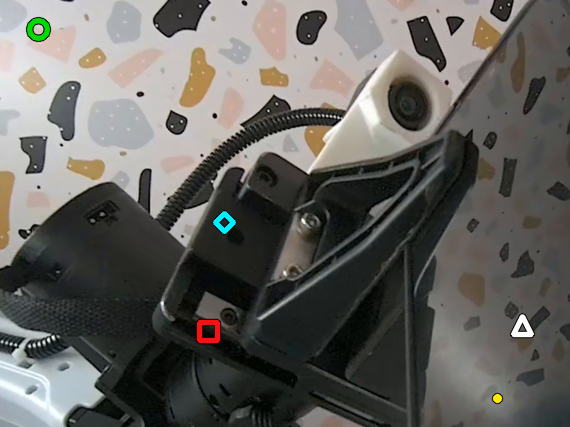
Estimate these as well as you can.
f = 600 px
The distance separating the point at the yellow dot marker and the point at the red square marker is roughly 131 millimetres.
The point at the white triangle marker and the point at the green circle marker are 715 millimetres apart.
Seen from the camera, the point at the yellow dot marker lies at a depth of 95 millimetres.
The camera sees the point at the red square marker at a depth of 212 millimetres.
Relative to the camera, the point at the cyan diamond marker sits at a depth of 220 millimetres.
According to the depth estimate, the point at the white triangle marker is 97 millimetres from the camera.
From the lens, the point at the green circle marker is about 736 millimetres away.
